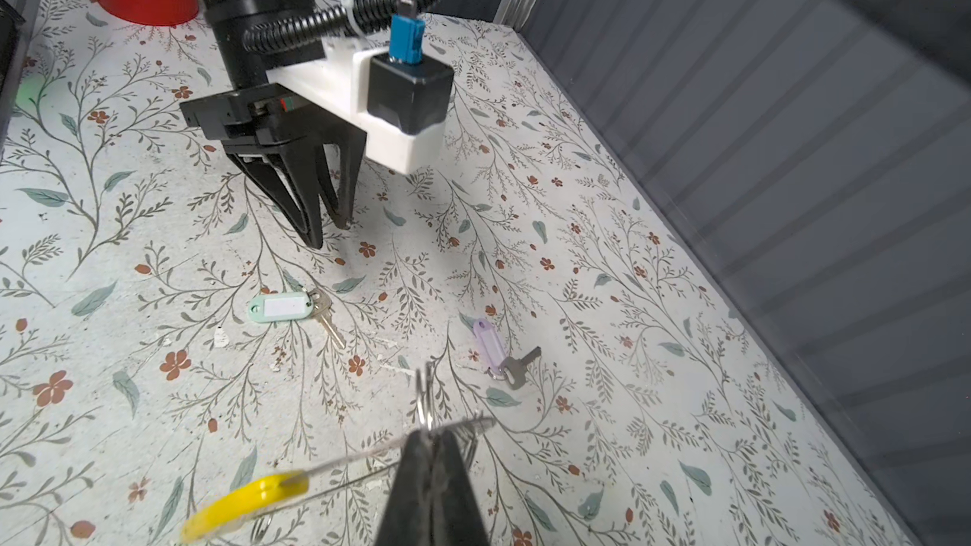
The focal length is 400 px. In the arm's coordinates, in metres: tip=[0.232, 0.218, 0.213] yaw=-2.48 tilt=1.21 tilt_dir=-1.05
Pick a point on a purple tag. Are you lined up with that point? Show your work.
Purple tag: pixel (488, 344)
Going straight down, the gripper lands at: (314, 545)
Offset right in the picture ≈ 0.126 m
Offset up in the picture ≈ 0.135 m
Picture right, in the arm's axes = (cos(yaw), sin(yaw)) = (cos(-2.48), sin(-2.48)) = (-0.789, -0.614)
Picture up, in the arm's axes = (-sin(yaw), cos(yaw)) = (0.614, -0.789)
Move = offset right × picture right + offset up × picture up = 0.126 × (-0.789, -0.614) + 0.135 × (0.614, -0.789) = (-0.017, -0.184) m
Target = tip + move = (0.232, 0.218) + (-0.017, -0.184) = (0.215, 0.034) m
Distance to move = √((-0.017)² + (-0.184)²) = 0.185 m
Lined up (within 0.02 m)? 0.185 ≥ 0.02, so no
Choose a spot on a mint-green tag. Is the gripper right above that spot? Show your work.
Mint-green tag: pixel (280, 307)
Going straight down, the gripper lands at: (314, 545)
Offset right in the picture ≈ -0.052 m
Offset up in the picture ≈ 0.140 m
Picture right, in the arm's axes = (cos(yaw), sin(yaw)) = (cos(-2.48), sin(-2.48)) = (-0.789, -0.614)
Picture up, in the arm's axes = (-sin(yaw), cos(yaw)) = (0.614, -0.789)
Move = offset right × picture right + offset up × picture up = -0.052 × (-0.789, -0.614) + 0.140 × (0.614, -0.789) = (0.127, -0.079) m
Target = tip + move = (0.232, 0.218) + (0.127, -0.079) = (0.359, 0.139) m
Distance to move = √(0.127² + (-0.079)²) = 0.150 m
Lined up (within 0.02 m)? 0.150 ≥ 0.02, so no
